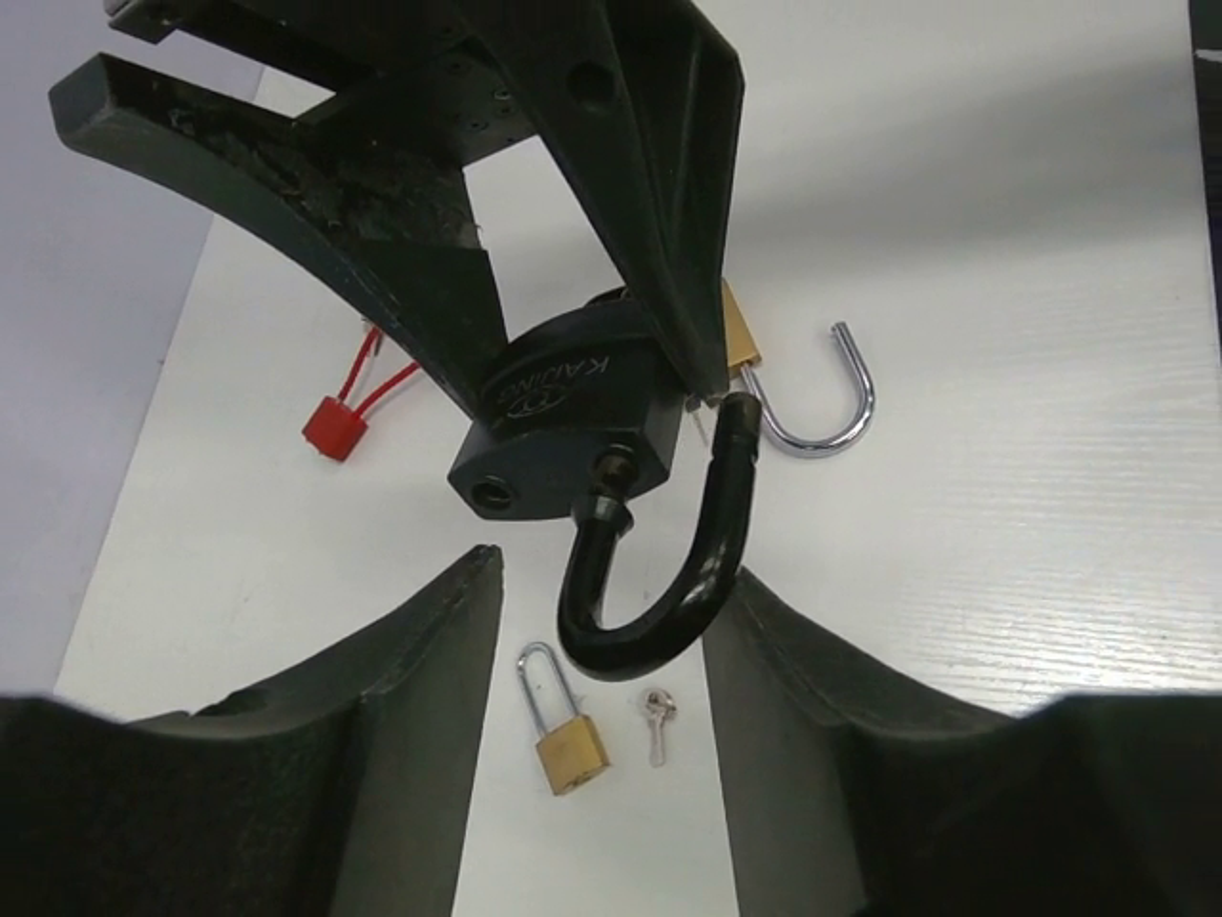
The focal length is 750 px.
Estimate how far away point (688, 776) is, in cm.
33.3
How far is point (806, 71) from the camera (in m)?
0.43
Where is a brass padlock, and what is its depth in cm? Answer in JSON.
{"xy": [569, 749], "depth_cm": 34.8}
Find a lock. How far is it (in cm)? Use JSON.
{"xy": [587, 386], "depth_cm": 16.6}
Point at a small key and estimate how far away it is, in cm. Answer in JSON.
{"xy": [659, 705], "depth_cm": 34.5}
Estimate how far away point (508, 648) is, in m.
0.39
